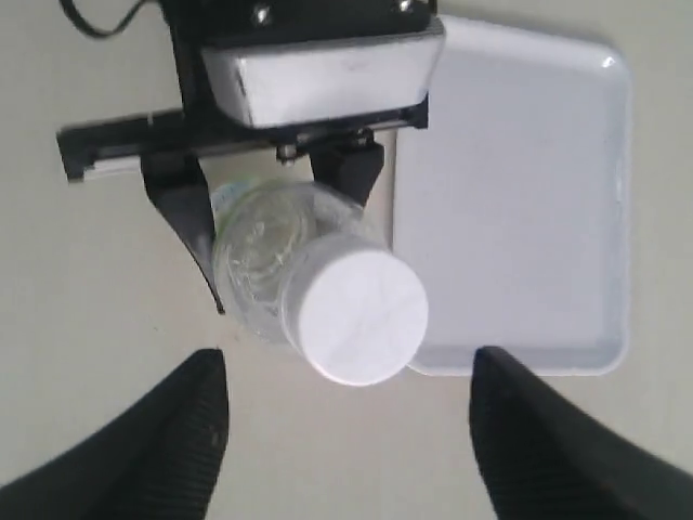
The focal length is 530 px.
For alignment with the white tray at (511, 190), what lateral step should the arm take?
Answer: right: 13.2 cm
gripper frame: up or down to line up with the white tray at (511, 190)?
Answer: down
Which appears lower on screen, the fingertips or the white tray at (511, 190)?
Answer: the fingertips
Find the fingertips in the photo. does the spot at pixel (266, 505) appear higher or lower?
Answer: lower
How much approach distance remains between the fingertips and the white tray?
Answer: roughly 30.4 cm
